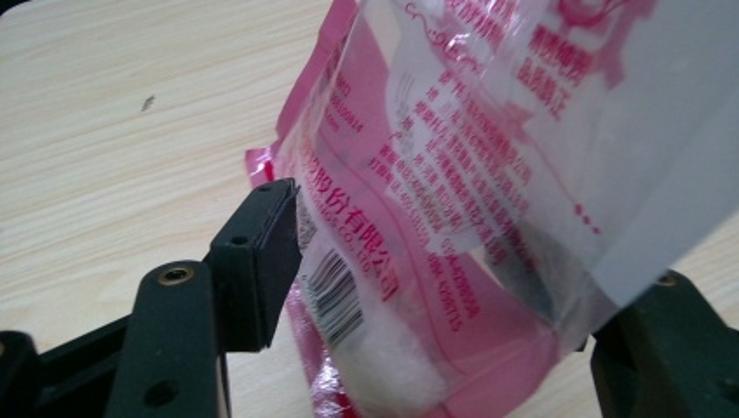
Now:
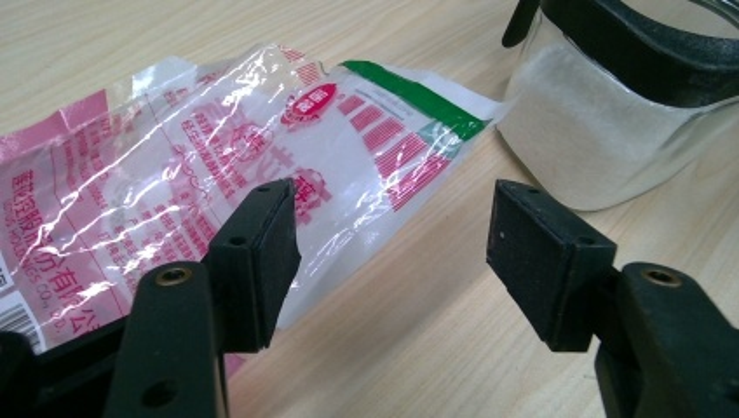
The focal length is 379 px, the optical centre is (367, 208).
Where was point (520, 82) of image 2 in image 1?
out of view
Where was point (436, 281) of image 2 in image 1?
out of view
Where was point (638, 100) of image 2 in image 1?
out of view
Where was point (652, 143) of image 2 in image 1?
out of view
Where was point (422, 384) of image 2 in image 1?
out of view
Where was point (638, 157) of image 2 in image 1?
out of view
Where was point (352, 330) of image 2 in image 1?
hidden
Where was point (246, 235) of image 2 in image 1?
on the gripper
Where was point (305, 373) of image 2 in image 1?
hidden
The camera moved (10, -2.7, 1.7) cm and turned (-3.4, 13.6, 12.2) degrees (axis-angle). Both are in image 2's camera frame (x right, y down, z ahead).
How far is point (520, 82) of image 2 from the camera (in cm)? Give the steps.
Same point in image 1: out of view, so can't triangulate
Depth ≈ 16.7 cm
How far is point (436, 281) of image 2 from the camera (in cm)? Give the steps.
Same point in image 1: out of view, so can't triangulate
Depth ≈ 15.6 cm
